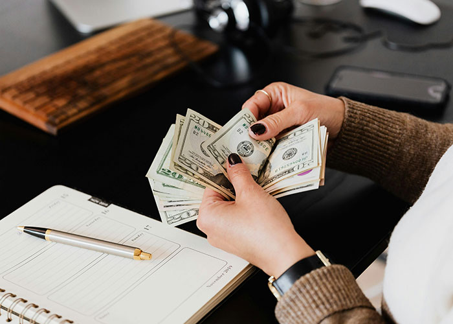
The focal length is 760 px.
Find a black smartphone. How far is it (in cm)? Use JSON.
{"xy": [389, 89], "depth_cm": 89.2}
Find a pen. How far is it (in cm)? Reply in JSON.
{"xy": [85, 243], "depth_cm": 67.2}
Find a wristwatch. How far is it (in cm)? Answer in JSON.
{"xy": [296, 273], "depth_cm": 61.2}
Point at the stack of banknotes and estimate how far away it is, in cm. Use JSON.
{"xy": [211, 153], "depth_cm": 70.8}
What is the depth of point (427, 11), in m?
1.084
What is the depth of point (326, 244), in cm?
69.8
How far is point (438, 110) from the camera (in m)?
0.864
